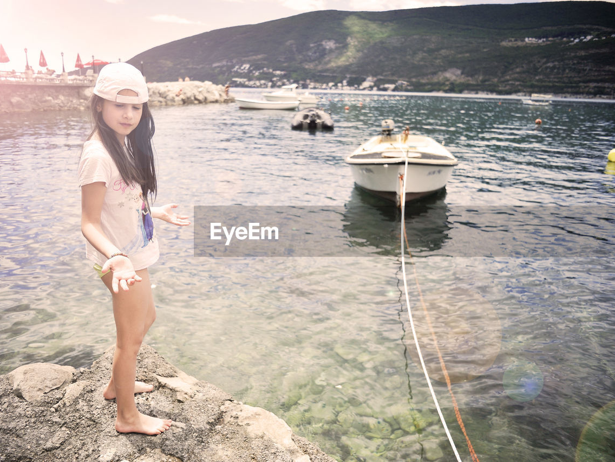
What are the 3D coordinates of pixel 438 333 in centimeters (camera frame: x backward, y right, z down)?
(-596, 193, 150)

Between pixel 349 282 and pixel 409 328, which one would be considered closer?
pixel 409 328

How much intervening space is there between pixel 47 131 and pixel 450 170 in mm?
27096

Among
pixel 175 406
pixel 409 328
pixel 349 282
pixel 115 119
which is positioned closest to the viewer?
pixel 115 119

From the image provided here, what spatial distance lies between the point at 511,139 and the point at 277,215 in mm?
25720

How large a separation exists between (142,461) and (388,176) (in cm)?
1029

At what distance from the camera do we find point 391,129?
14.5 metres

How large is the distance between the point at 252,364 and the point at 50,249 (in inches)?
231

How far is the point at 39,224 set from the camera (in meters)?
9.72

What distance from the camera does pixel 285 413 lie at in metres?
4.31

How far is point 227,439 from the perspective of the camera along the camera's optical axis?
3.04 metres

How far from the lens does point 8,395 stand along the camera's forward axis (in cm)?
328

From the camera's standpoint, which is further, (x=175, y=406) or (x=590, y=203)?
(x=590, y=203)

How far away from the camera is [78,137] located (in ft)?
84.3

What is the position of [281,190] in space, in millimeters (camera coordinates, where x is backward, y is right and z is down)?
(-14317, -924, -1465)

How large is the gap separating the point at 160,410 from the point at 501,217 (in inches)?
453

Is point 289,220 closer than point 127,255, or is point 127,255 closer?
point 127,255

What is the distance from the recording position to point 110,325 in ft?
19.1

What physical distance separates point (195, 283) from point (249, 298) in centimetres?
119

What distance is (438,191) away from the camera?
13.2m

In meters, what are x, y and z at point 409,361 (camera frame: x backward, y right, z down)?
(-5.34, 1.34, 1.72)

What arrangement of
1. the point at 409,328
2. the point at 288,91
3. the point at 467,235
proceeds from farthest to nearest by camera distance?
the point at 288,91 → the point at 467,235 → the point at 409,328

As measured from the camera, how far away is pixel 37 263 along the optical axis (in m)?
7.65
